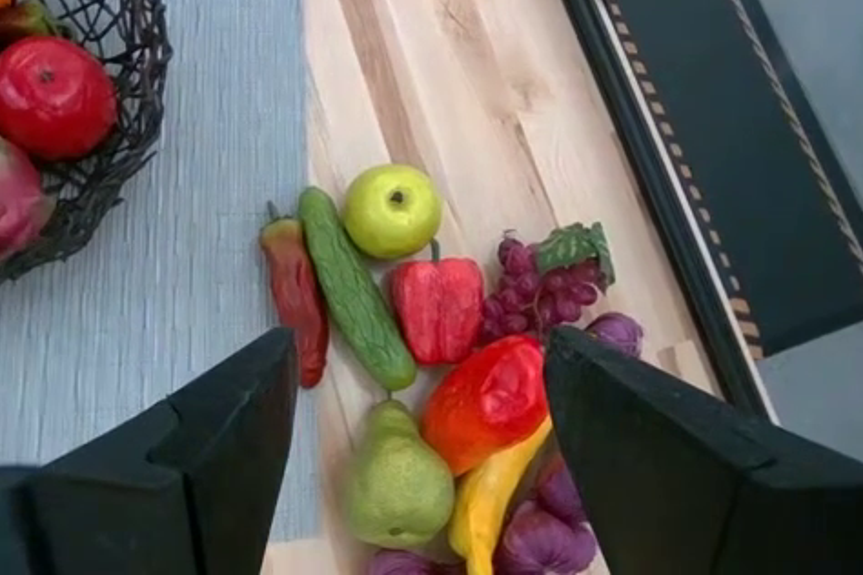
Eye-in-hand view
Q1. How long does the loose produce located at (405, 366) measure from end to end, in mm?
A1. That's around 164 mm.

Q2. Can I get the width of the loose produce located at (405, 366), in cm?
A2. I'd say 3.9 cm.

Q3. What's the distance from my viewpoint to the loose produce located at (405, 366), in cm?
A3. It's roughly 42.3 cm from the lens.

